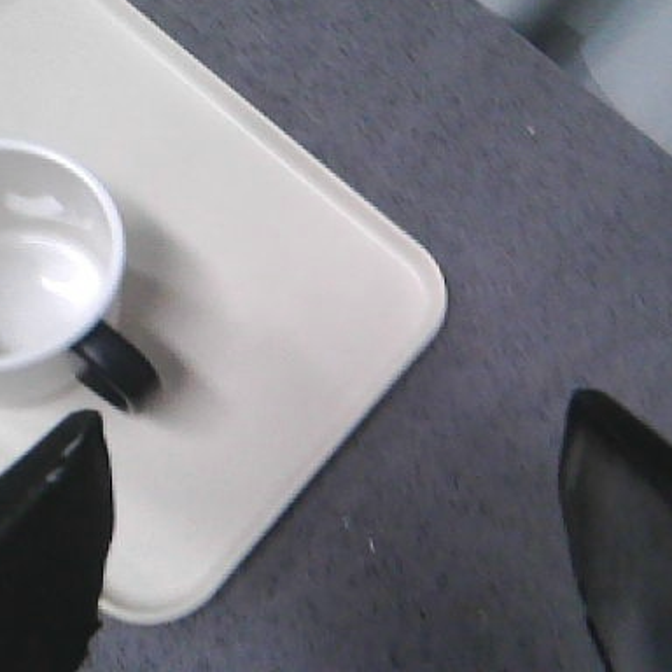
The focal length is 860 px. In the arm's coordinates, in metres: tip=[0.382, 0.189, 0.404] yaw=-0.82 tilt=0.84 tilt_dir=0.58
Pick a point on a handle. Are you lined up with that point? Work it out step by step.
Handle: pixel (116, 373)
Where the gripper would land if lowered vertically: (235, 604)
Error right in the image: about -0.052 m
Error up in the image: about 0.076 m
Image right, in the arm's axes = (cos(yaw), sin(yaw)) = (cos(-0.82), sin(-0.82)) = (0.682, -0.731)
Image up, in the arm's axes = (-sin(yaw), cos(yaw)) = (0.731, 0.682)
Move = error right * image right + error up * image up = -0.052 * (0.682, -0.731) + 0.076 * (0.731, 0.682) = (0.020, 0.090) m
Goal = tip + move = (0.382, 0.189) + (0.020, 0.090) = (0.402, 0.279) m
Distance to move = sqrt(0.020^2 + 0.090^2) = 0.092 m
Lined up (within 0.02 m)? 0.092 >= 0.02, so no
